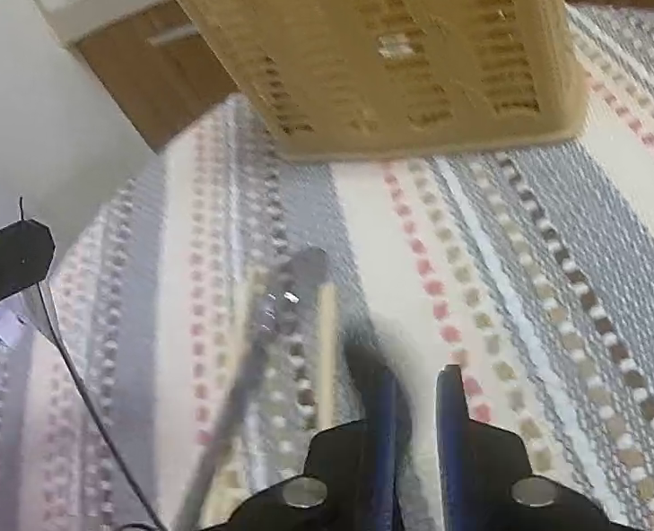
camera range to the surface at (74, 372) (m): 0.306
the surface at (632, 213)/the surface at (178, 337) closer to camera: surface at (632, 213)
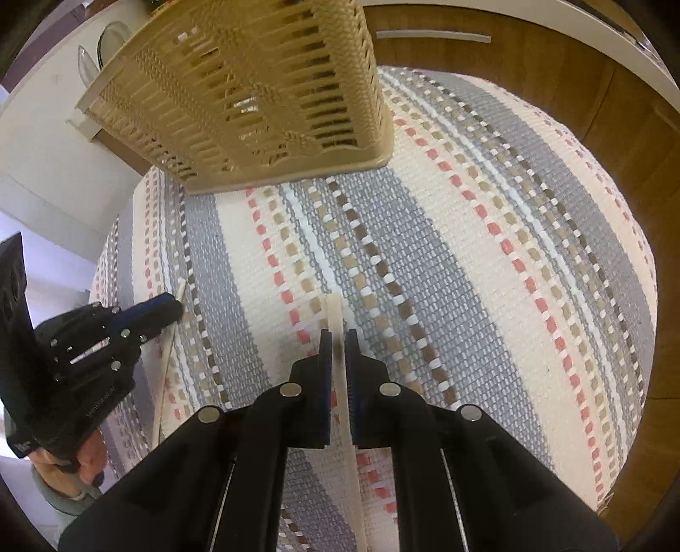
camera range to the surface at (405, 359) (m): 0.125
the surface at (423, 291)/the surface at (293, 422) closer to camera: surface at (293, 422)
